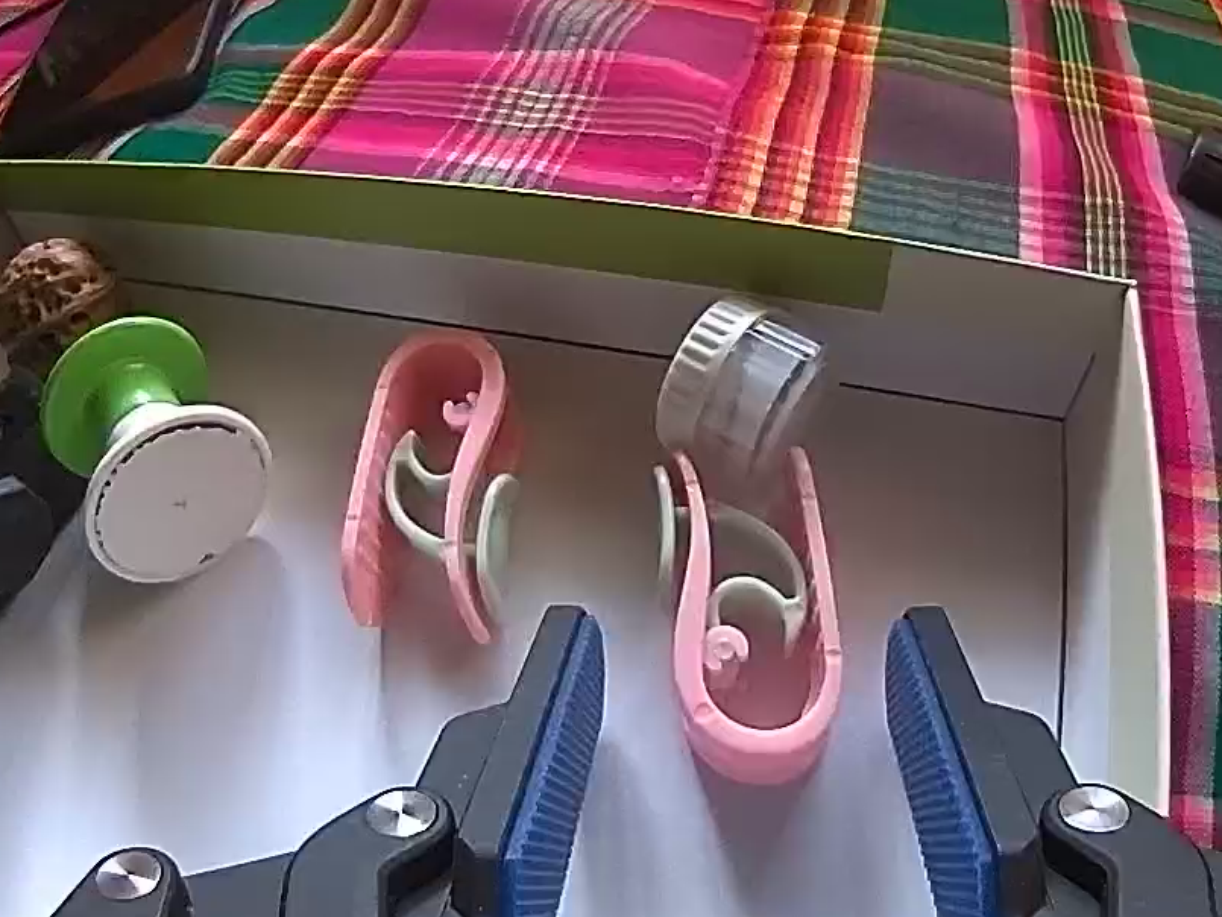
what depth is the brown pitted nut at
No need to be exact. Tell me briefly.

It's about 14 centimetres away.

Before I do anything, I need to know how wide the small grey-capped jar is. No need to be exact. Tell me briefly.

Somewhere near 2 centimetres.

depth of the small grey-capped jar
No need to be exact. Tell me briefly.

It's about 13 centimetres away.

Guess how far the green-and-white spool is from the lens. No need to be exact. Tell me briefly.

The camera is 12 centimetres from the green-and-white spool.

